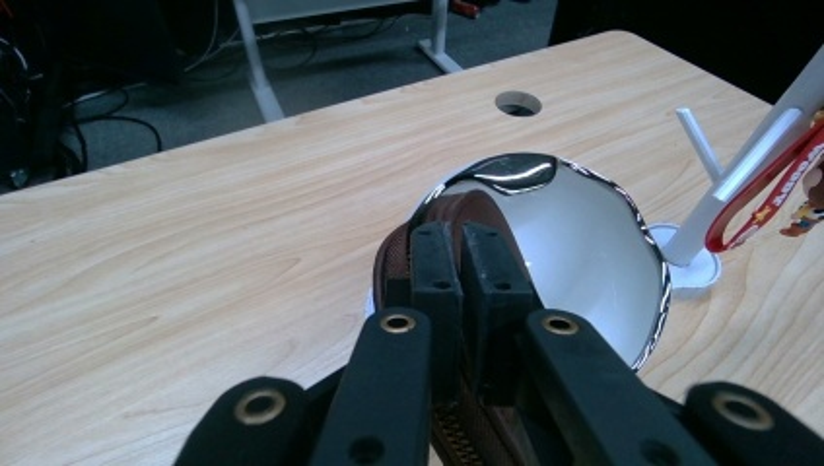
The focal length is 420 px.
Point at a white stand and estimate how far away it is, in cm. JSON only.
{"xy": [786, 123], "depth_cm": 20.1}
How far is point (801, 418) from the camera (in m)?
0.244
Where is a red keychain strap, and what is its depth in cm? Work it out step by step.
Position in the image: (801, 152)
Edges: (756, 178), (782, 204)
Size in the image = sqrt((782 - 756)**2 + (204 - 178)**2) = 37 px
True size ~ 1.8 cm
Depth = focal length * true size / size in the image = 420 * 1.8 / 37 = 20.4 cm
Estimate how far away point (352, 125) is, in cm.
41.9
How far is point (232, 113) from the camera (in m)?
1.603
